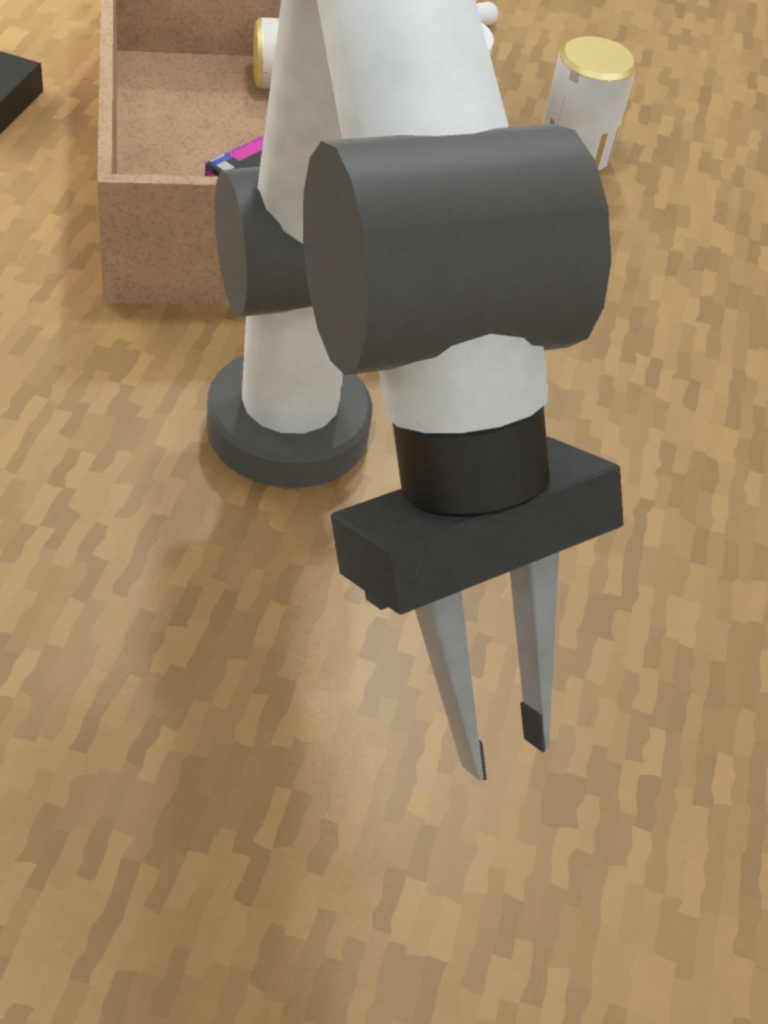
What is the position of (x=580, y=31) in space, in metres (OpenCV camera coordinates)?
(0.221, -0.541, 1.506)

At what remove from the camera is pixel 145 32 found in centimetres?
134.9

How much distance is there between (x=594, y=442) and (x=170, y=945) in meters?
0.522

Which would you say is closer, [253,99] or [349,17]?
[349,17]

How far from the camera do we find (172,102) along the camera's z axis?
131.1 cm

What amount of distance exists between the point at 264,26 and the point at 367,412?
0.498 meters

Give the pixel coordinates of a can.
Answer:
(591, 92)

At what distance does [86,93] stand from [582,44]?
483 mm

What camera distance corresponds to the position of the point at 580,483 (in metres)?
0.609

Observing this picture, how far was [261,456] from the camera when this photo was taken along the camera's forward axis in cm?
97.3

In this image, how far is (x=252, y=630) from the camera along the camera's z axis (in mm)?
909

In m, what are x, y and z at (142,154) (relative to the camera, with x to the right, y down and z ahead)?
(-0.226, -0.334, 1.248)

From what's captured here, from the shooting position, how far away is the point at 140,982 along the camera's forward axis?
743mm

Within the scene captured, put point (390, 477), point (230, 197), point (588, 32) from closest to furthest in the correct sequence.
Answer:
point (230, 197)
point (390, 477)
point (588, 32)

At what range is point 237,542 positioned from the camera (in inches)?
37.74

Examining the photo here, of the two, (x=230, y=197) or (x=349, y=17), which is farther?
(x=230, y=197)

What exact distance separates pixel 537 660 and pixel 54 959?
0.327m

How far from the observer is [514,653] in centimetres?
92.3
